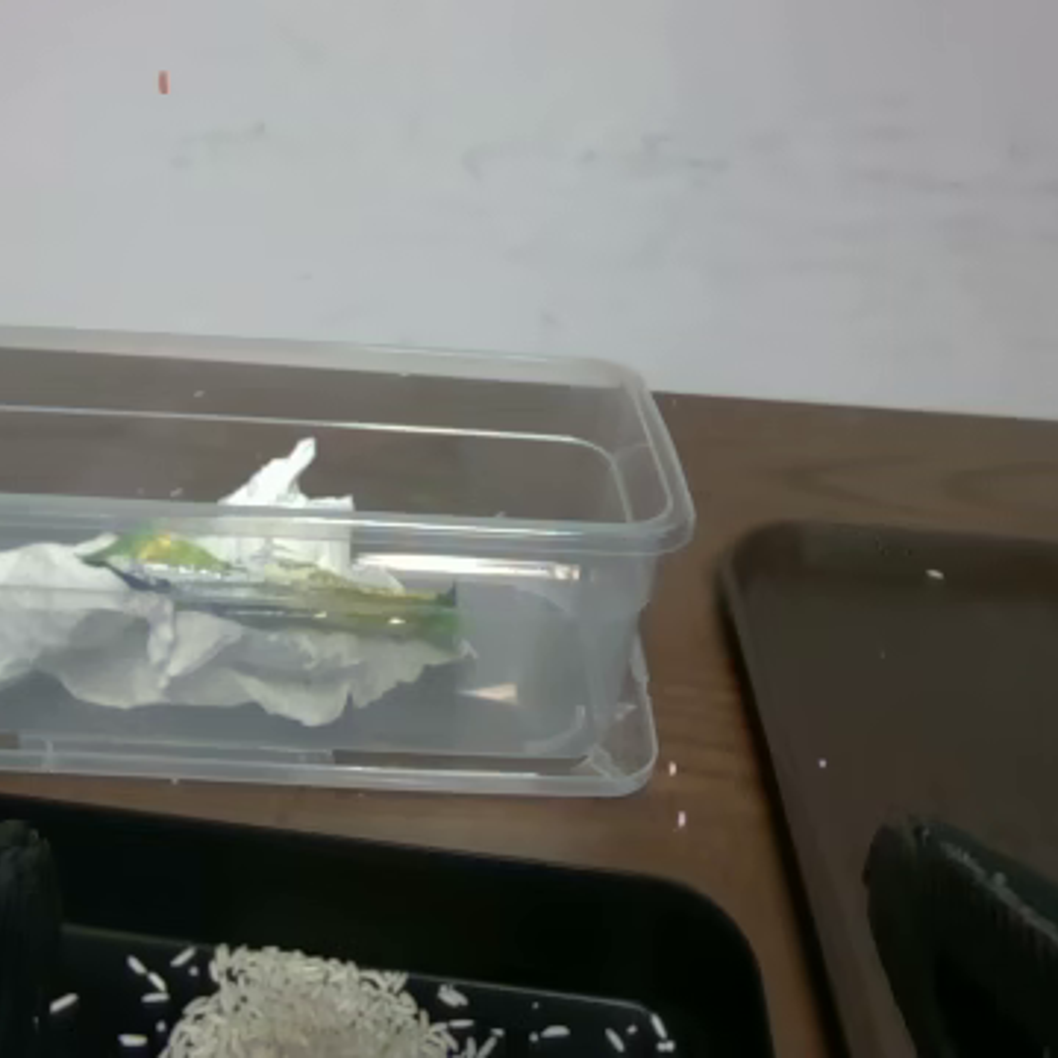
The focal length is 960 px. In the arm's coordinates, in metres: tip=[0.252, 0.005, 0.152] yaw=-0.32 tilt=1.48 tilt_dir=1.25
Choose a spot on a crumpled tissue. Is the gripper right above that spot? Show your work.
Crumpled tissue: pixel (72, 636)
Going straight down, the gripper lands: below the image
Offset right in the image: about -0.114 m
Offset up in the image: about 0.172 m
Image right, in the arm's axes = (cos(yaw), sin(yaw)) = (cos(-0.32), sin(-0.32)) = (0.949, -0.315)
Image up, in the arm's axes = (-sin(yaw), cos(yaw)) = (0.315, 0.949)
Move = offset right * image right + offset up * image up = -0.114 * (0.949, -0.315) + 0.172 * (0.315, 0.949) = (-0.054, 0.199) m
New position = tip + move = (0.252, 0.005) + (-0.054, 0.199) = (0.198, 0.204) m
Distance to move = sqrt((-0.054)^2 + 0.199^2) = 0.206 m
Lined up (within 0.02 m)? 0.206 >= 0.02, so no
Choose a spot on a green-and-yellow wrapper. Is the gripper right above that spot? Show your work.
Green-and-yellow wrapper: pixel (295, 589)
Going straight down, the gripper lands: below the image
Offset right in the image: about -0.043 m
Offset up in the image: about 0.169 m
Image right, in the arm's axes = (cos(yaw), sin(yaw)) = (cos(-0.32), sin(-0.32)) = (0.949, -0.315)
Image up, in the arm's axes = (-sin(yaw), cos(yaw)) = (0.315, 0.949)
Move = offset right * image right + offset up * image up = -0.043 * (0.949, -0.315) + 0.169 * (0.315, 0.949) = (0.012, 0.174) m
New position = tip + move = (0.252, 0.005) + (0.012, 0.174) = (0.264, 0.179) m
Distance to move = sqrt(0.012^2 + 0.174^2) = 0.174 m
Lined up (within 0.02 m)? 0.174 >= 0.02, so no
